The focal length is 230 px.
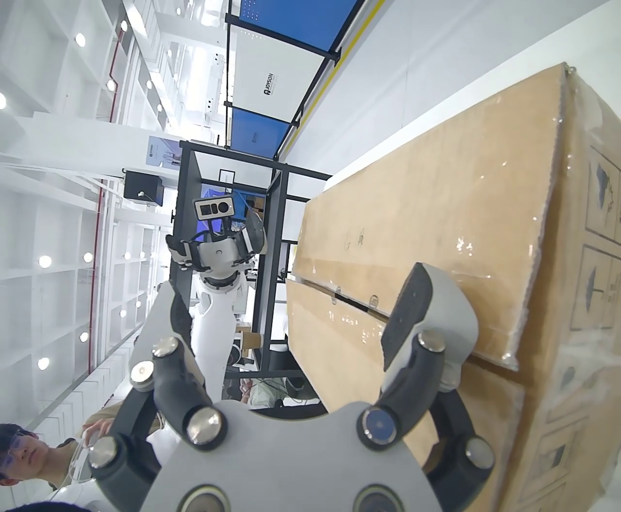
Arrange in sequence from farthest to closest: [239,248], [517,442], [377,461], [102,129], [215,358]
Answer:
[102,129], [215,358], [239,248], [517,442], [377,461]

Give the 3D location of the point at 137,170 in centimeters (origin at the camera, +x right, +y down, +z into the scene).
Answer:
(-234.4, -111.4, 312.8)

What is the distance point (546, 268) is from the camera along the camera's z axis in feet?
0.265

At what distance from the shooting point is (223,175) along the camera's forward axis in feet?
11.349

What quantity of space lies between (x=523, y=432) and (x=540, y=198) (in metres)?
0.089

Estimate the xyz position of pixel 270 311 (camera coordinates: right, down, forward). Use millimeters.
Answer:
(-126, 206, 808)

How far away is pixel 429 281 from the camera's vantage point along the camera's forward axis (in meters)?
0.087

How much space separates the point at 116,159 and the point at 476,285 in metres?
4.068

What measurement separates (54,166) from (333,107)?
11.669 ft

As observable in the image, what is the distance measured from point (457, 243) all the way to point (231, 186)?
104.6 cm

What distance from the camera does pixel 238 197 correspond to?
11.425 ft

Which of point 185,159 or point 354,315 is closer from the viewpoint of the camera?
point 354,315

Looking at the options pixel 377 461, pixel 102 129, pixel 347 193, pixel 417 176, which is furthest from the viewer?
pixel 102 129

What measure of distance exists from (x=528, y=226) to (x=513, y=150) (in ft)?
0.106

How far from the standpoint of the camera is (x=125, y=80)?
12.274 feet

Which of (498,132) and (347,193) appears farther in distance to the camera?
(347,193)

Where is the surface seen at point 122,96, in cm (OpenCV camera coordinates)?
(-313.6, -264.7, 372.9)

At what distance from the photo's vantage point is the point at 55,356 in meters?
3.374

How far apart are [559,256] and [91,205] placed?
5.457 metres

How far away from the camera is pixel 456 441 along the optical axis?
0.062 metres

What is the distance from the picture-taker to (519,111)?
0.287ft

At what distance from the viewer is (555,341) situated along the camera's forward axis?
0.253 ft

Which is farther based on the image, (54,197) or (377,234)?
(54,197)
